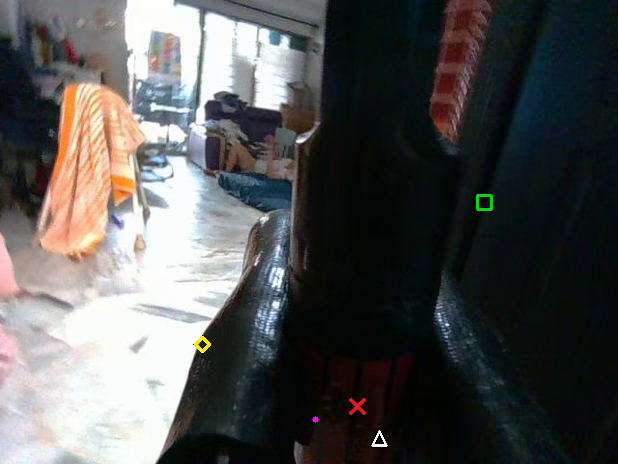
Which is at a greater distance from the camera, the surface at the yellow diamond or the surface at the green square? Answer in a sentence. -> That's the surface at the green square.
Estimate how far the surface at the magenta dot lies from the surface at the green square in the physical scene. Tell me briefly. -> Estimated: 81.8 centimetres.
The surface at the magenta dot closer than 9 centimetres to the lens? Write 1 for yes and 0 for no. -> 1
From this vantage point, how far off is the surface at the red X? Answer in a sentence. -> The surface at the red X sits about 6.0 centimetres away.
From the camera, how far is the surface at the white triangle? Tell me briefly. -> 6.3 centimetres.
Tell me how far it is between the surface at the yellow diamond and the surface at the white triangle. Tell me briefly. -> 3.2 centimetres
